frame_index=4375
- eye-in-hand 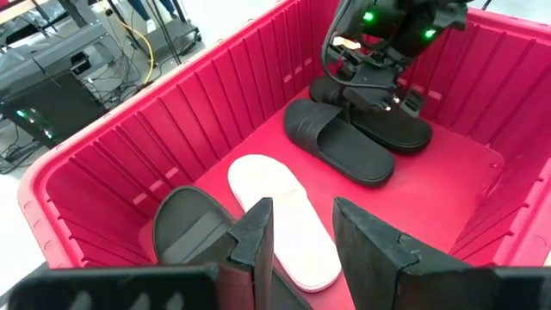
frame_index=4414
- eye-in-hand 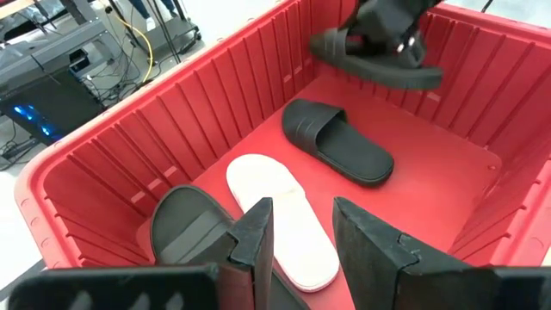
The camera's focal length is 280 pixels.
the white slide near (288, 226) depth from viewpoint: 41 centimeters
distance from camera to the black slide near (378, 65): 38 centimeters
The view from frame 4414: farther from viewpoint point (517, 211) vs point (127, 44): point (127, 44)
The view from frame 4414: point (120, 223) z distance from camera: 42 centimeters
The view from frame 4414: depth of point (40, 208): 28 centimeters
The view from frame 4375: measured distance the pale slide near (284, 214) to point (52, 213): 28 centimeters
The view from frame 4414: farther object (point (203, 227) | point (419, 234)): point (419, 234)
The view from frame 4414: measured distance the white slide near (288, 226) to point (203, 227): 13 centimeters
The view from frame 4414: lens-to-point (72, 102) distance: 191 centimeters
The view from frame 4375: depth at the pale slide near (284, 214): 42 centimeters
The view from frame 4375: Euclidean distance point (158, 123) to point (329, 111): 28 centimeters
